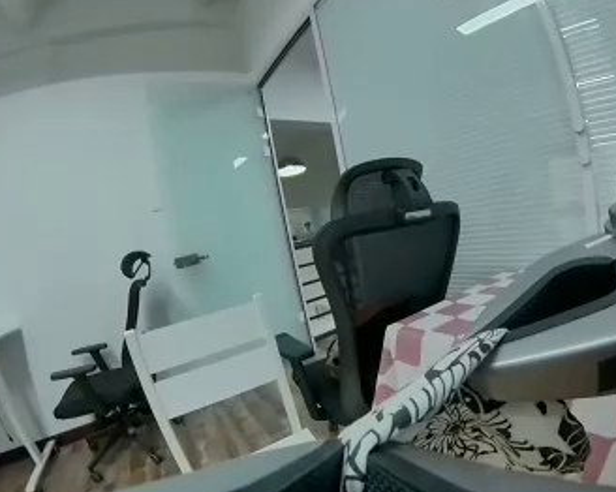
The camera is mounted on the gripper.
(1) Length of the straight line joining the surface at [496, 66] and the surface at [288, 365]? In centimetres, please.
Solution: roughly 228.8 centimetres
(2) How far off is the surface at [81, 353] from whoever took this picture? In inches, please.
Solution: Approximately 60.4 inches.
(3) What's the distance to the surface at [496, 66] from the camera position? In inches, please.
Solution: Maybe 30.7 inches.
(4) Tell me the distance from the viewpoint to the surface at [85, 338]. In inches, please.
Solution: That's 64.4 inches.
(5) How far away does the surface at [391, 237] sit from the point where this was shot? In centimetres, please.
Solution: That's 71.5 centimetres.
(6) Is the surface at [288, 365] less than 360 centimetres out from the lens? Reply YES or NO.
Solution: YES
